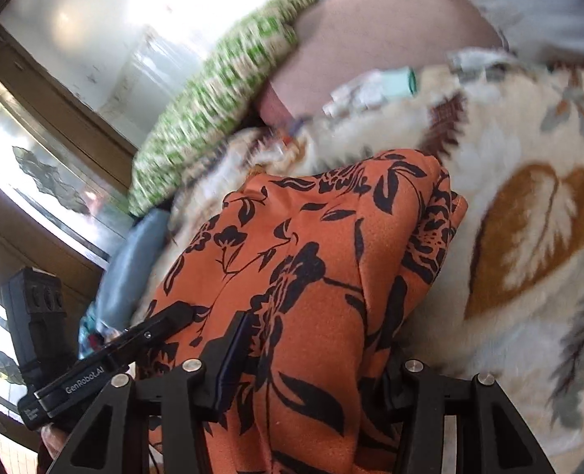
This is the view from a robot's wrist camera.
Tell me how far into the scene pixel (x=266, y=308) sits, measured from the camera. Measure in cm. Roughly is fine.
Around 13 cm
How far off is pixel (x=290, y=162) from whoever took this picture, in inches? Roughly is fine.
Around 16 in
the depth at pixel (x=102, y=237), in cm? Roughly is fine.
Around 94 cm
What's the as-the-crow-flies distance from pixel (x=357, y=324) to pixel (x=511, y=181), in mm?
Around 207 mm
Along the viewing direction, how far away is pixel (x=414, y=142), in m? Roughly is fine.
Around 0.25 m
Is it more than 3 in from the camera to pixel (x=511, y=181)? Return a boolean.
True
